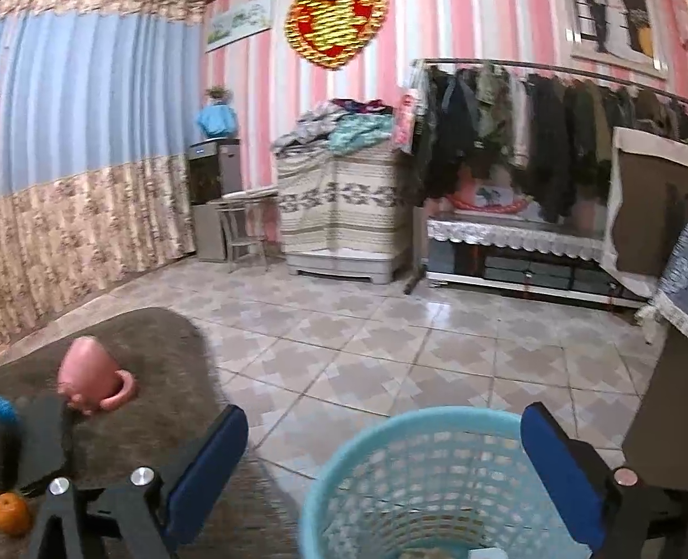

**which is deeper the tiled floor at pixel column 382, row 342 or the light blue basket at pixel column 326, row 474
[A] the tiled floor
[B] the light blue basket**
[A] the tiled floor

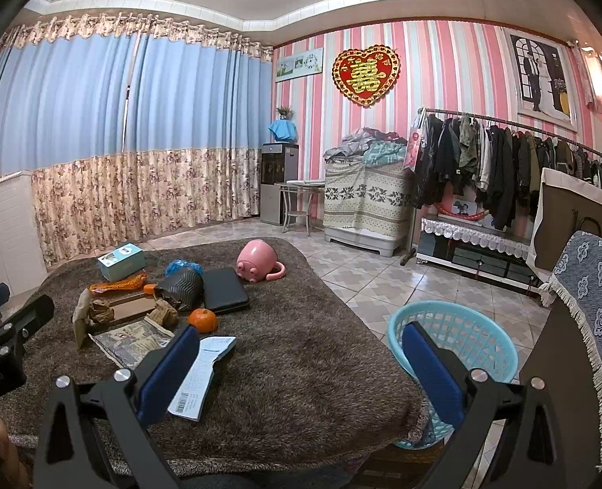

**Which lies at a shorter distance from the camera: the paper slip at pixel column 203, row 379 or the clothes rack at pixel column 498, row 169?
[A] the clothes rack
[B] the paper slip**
[B] the paper slip

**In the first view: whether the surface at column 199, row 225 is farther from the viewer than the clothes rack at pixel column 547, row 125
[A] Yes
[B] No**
[A] Yes

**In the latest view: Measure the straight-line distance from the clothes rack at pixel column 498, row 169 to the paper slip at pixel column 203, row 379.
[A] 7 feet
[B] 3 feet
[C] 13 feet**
[A] 7 feet

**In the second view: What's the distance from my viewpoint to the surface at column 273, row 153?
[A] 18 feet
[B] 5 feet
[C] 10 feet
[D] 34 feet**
[C] 10 feet

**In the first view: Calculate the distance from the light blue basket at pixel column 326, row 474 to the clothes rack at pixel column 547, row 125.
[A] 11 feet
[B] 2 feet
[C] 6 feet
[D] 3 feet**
[C] 6 feet

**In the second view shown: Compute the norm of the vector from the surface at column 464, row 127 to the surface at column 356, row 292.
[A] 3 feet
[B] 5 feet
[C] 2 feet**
[B] 5 feet

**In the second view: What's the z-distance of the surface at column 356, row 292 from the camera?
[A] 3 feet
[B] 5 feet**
[B] 5 feet

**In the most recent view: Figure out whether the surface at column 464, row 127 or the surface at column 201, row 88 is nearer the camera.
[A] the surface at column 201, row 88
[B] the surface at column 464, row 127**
[B] the surface at column 464, row 127

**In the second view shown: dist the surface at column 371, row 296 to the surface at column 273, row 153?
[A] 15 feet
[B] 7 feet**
[B] 7 feet

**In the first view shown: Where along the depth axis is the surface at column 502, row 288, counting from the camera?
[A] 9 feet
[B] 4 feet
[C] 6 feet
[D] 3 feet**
[C] 6 feet

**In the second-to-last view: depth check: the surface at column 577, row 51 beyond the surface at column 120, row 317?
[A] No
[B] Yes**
[B] Yes

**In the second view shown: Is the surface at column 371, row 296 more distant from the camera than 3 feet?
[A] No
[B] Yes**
[B] Yes

